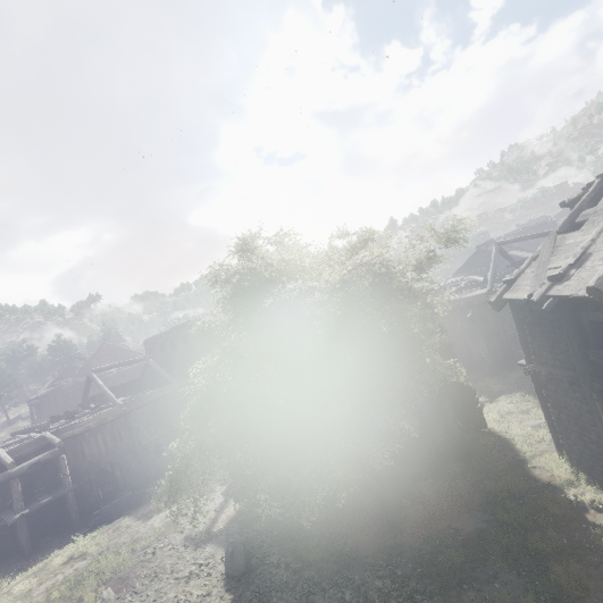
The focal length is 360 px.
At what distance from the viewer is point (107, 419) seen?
25.9 m

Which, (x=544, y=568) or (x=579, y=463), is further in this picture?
(x=579, y=463)

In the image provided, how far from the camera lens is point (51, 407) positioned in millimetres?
46365

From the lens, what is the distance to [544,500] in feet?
40.2

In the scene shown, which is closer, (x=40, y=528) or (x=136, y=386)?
(x=40, y=528)

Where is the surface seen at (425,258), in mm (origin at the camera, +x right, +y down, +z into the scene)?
(4311, -1535, 12613)

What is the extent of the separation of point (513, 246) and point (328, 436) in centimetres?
4457

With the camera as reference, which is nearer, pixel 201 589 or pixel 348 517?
pixel 201 589

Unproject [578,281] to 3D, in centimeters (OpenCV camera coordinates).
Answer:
(781, -60, 1026)

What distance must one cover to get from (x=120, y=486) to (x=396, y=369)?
23.5m

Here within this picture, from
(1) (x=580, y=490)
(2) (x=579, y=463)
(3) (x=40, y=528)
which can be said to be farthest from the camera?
(3) (x=40, y=528)

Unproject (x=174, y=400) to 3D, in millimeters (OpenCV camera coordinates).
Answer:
(-10208, 7831, 29647)

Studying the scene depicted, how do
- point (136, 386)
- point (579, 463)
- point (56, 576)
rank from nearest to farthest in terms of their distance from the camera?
point (579, 463) → point (56, 576) → point (136, 386)

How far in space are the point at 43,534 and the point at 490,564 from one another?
2417cm

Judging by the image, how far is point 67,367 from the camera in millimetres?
49089

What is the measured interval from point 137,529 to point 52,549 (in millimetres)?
5255

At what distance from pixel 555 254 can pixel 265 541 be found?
593 inches

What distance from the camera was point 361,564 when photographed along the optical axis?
12044mm

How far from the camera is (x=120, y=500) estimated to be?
72.8 ft

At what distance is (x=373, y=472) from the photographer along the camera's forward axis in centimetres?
1778

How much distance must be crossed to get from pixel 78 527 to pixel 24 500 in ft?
12.2

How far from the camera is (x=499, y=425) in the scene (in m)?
19.5

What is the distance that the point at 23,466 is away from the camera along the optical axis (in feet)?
67.5
